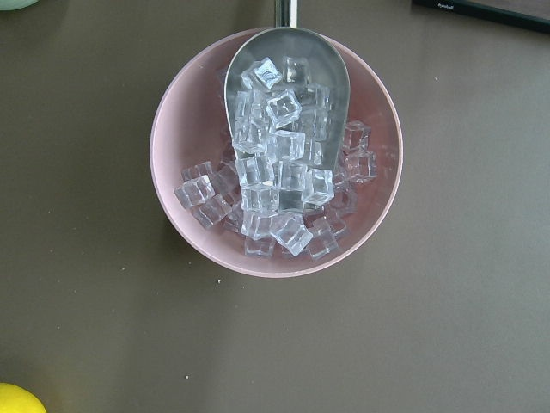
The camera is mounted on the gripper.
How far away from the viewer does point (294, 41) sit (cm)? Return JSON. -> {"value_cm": 30.9}
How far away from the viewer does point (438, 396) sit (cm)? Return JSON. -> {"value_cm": 38.9}
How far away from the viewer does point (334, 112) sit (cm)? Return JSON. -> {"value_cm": 31.9}
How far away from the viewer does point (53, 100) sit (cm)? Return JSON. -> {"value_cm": 41.9}
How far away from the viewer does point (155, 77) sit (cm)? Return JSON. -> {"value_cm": 41.8}
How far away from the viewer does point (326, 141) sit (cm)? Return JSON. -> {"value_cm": 32.3}
